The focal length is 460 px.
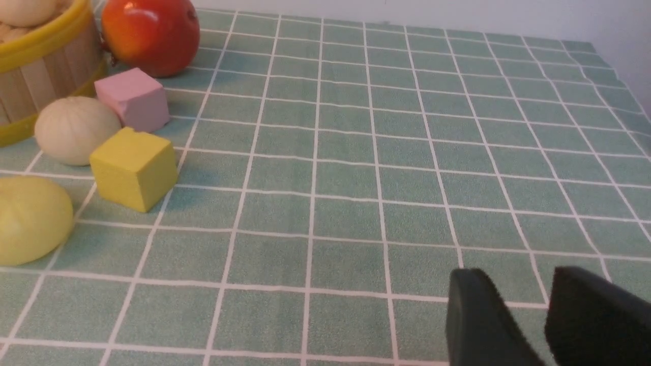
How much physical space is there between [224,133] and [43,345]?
20.1 centimetres

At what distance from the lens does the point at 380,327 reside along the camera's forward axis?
0.265m

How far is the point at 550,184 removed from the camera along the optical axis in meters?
0.377

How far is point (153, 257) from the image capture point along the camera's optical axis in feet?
0.938

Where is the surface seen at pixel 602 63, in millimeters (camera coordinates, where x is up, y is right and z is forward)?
(154, 321, 557)

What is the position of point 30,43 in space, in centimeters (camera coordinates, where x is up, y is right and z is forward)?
(10.3, -21.2, 32.2)

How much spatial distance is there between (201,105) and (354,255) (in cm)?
20.5

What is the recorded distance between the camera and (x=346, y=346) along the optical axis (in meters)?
0.254

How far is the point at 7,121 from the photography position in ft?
1.096

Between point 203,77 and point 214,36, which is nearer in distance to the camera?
point 203,77

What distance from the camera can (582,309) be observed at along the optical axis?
0.102 m

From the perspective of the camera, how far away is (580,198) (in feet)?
1.208

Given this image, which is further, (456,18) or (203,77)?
(456,18)

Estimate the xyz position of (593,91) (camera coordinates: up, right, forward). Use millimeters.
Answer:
(109, 280, 503)

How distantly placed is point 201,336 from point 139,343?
32 mm

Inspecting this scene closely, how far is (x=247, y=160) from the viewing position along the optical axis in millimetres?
362

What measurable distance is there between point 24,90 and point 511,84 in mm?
446

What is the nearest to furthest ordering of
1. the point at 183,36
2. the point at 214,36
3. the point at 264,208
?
the point at 264,208
the point at 183,36
the point at 214,36

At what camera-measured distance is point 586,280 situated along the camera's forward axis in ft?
0.334

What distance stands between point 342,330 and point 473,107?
0.283 meters

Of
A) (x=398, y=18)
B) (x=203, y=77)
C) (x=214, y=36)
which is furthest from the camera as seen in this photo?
(x=398, y=18)

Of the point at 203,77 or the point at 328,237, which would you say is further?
the point at 203,77

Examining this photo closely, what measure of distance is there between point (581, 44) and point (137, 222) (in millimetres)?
568
